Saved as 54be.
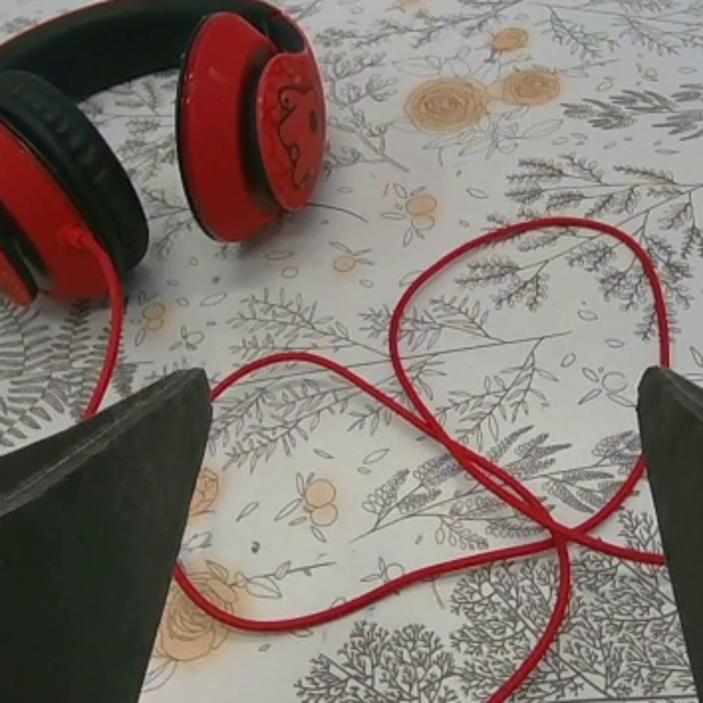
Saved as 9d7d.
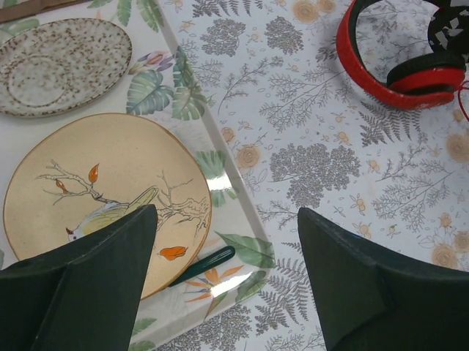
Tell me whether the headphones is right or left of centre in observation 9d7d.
Right
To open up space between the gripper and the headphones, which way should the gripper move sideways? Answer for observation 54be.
Right
